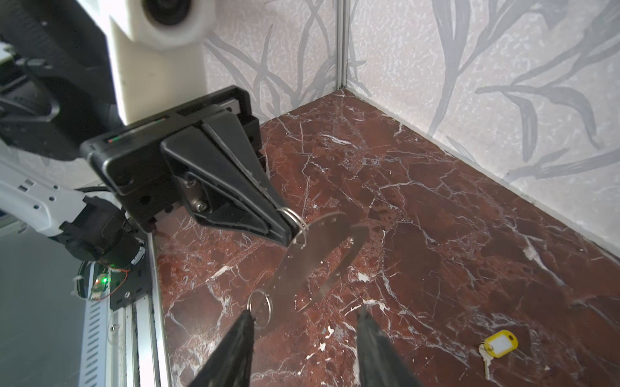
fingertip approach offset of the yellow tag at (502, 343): 4.9 in
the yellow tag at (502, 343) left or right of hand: right
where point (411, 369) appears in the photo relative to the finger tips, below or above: below
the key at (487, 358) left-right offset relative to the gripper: 10.3 in to the right
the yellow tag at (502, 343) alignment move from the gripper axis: 11.4 in to the right / 9.0 in down
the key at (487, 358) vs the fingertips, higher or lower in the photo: lower
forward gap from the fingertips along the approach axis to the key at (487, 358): 4.4 in
